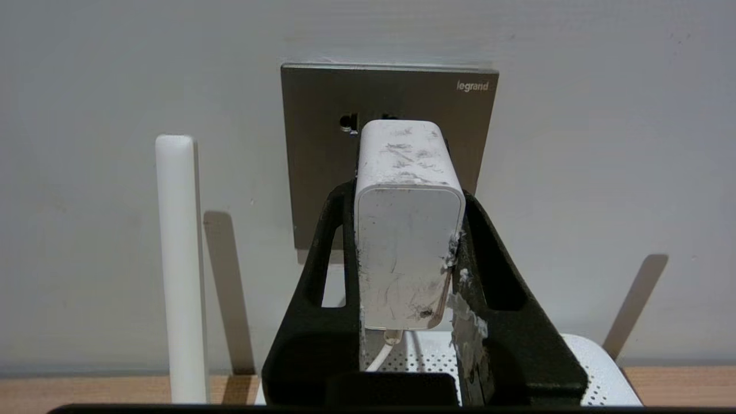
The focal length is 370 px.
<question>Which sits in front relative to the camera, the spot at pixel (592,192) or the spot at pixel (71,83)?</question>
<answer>The spot at pixel (71,83).</answer>
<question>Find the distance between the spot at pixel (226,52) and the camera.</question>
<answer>Looks like 14.4 cm.</answer>
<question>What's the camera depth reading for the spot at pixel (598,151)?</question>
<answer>The depth is 17.1 cm.</answer>
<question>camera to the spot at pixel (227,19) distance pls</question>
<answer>The camera is 13.8 cm from the spot at pixel (227,19).</answer>
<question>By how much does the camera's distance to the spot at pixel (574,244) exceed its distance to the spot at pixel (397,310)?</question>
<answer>By about 7.8 cm.</answer>
